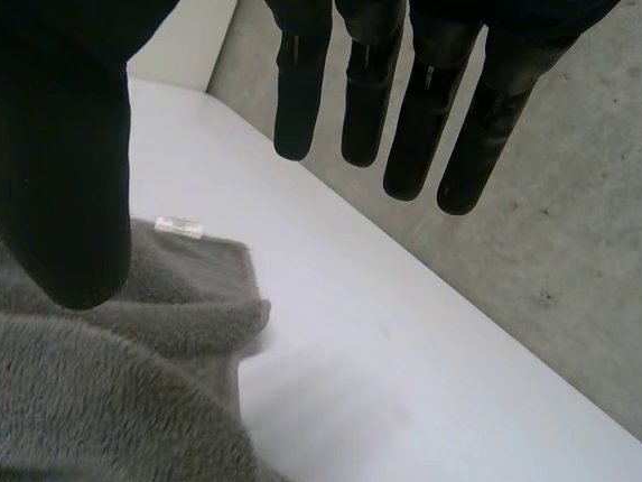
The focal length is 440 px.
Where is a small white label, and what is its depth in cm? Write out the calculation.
Location: (177, 224)
Endpoints: (154, 221), (204, 232)
Size in pixels = sqrt((204 - 154)**2 + (232 - 221)**2) = 51 px
Real size ~ 5.2 cm
Depth = focal length * real size / size in pixels = 440 * 5.2 / 51 = 44.9 cm
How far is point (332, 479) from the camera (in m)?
0.299
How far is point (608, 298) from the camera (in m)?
0.564
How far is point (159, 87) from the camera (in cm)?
83.4
